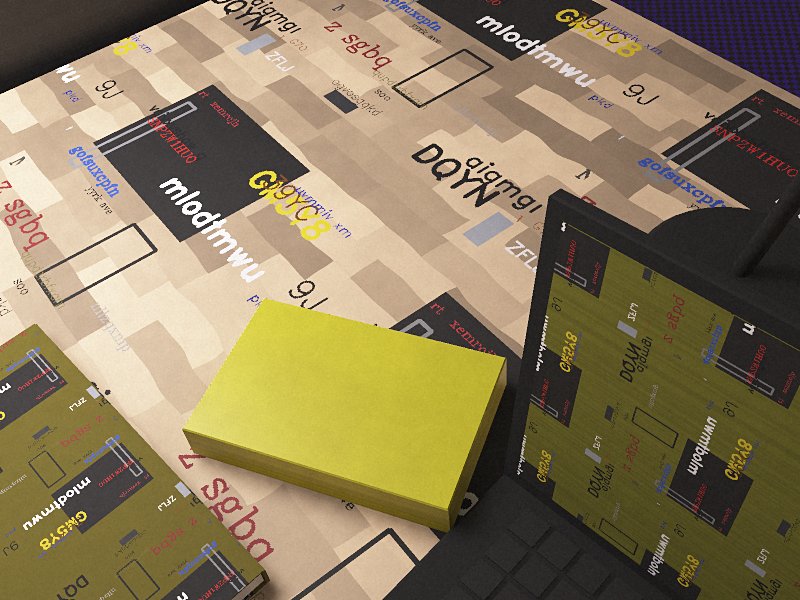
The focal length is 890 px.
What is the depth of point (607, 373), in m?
0.39
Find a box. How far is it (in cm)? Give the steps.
Position in the image: (352, 411)
Endpoints: (222, 365), (482, 447)
Size in the image = √((482 - 222)² + (447 - 365)²) = 273 px
Physical size ≈ 16.4 cm
Depth = focal length × physical size / size in the image = 890 × 16.4 / 273 = 53.5 cm
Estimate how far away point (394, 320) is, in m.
0.59
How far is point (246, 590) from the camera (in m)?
0.47
